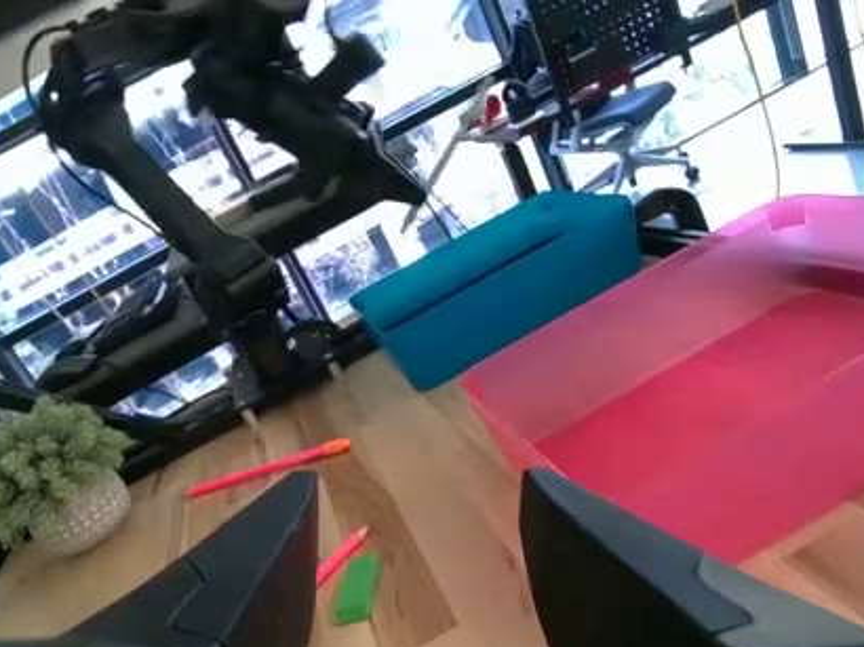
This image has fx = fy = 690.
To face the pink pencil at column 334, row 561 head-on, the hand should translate 29 mm to the left and 214 mm down.
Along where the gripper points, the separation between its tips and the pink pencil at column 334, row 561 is 285 mm.
